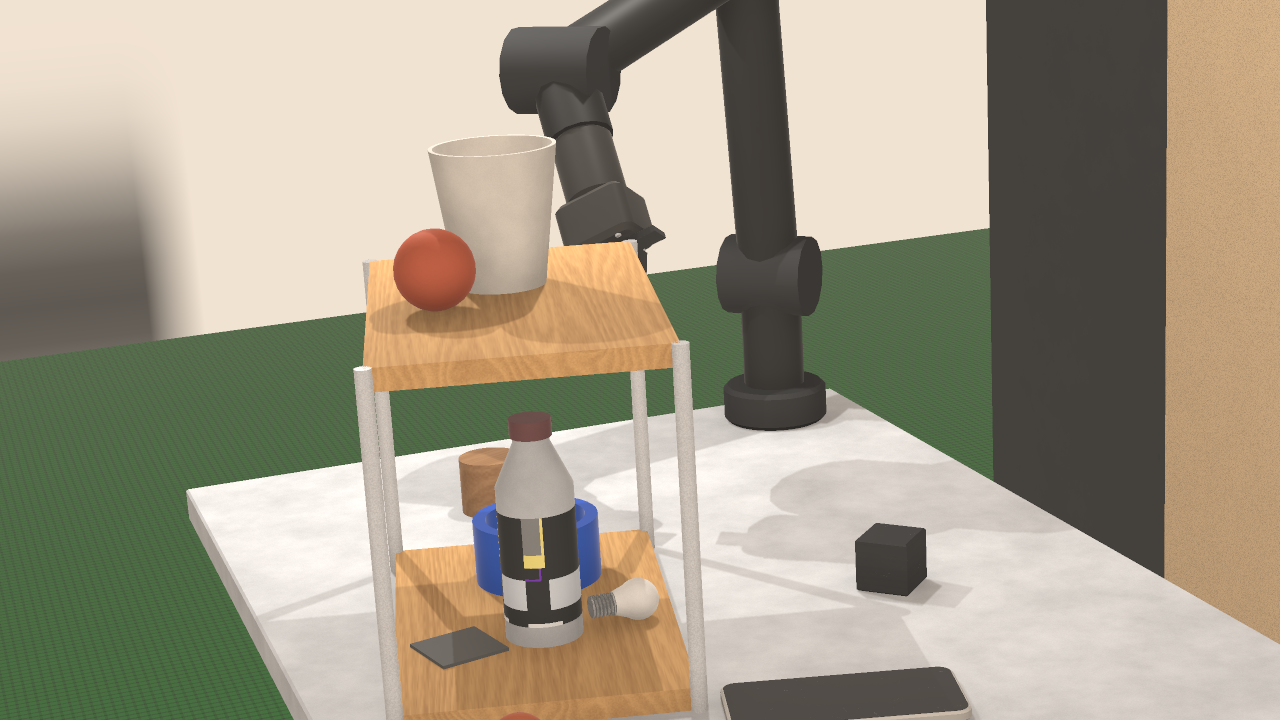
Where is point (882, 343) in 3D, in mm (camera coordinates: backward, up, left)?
(-5596, 42, -617)

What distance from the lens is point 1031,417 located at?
3.312 m

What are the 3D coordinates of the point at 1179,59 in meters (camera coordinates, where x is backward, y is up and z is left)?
(-2.554, 0.349, -0.627)

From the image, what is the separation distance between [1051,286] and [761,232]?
127.4 cm

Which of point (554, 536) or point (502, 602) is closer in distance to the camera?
point (554, 536)

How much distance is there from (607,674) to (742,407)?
61.2cm

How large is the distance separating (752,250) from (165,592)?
7.847 feet

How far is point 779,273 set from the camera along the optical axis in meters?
2.023

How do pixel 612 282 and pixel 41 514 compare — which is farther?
pixel 41 514

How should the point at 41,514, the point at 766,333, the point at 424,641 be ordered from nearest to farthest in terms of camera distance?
the point at 424,641
the point at 766,333
the point at 41,514

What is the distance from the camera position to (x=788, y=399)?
6.718 feet

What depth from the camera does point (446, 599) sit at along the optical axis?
5.374 feet

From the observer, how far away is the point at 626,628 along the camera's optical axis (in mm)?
1563

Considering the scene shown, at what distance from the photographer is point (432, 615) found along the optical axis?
1.608 m

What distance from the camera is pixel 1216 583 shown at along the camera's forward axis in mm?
2636

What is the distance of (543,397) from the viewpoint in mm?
5288

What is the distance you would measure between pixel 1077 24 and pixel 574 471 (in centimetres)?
136.7
